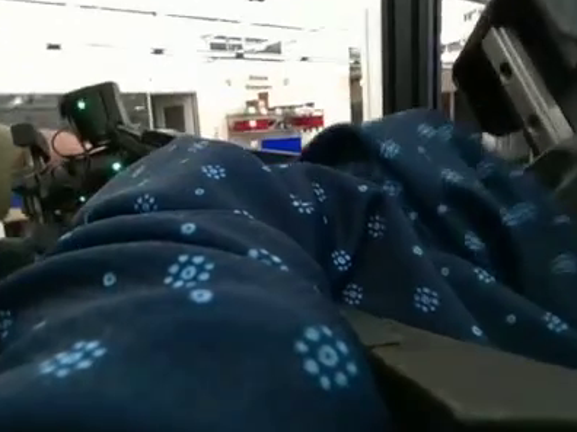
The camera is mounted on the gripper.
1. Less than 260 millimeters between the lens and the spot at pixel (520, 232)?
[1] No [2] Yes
2
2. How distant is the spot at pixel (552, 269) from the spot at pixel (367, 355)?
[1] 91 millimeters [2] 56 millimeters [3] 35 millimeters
1
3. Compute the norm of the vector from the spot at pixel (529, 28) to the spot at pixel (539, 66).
14 millimeters
